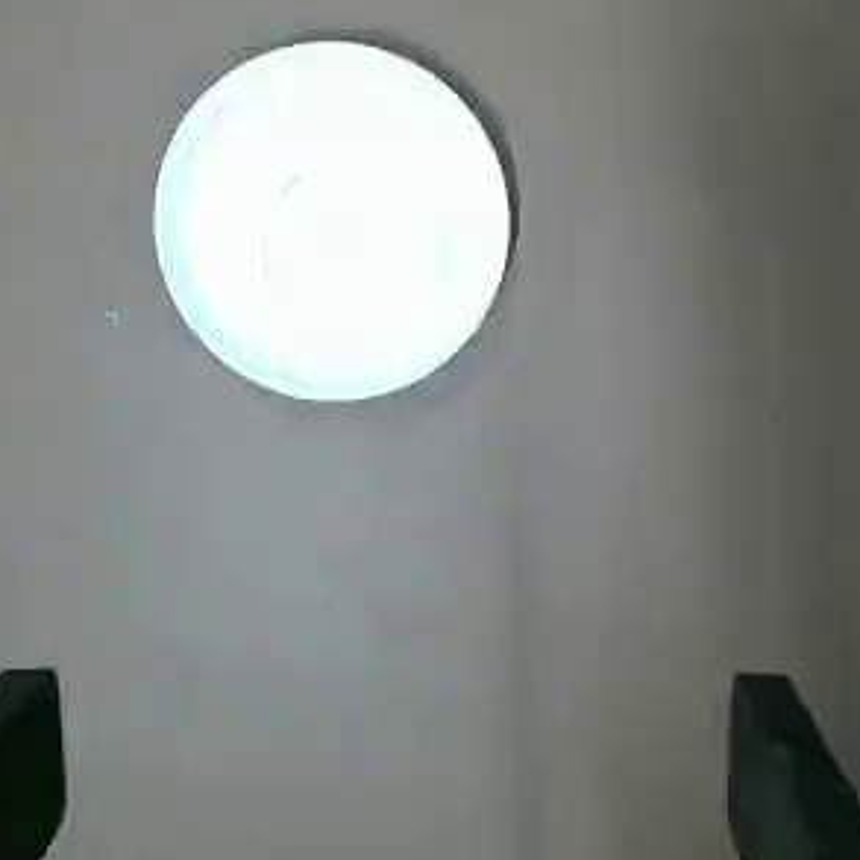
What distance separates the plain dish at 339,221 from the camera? Estimated at 595mm.
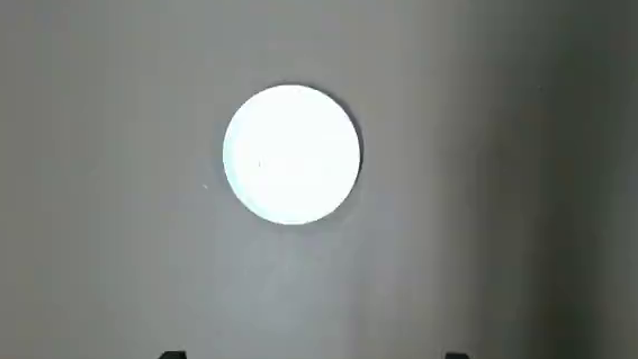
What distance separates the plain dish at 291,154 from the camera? Estimated at 591mm.
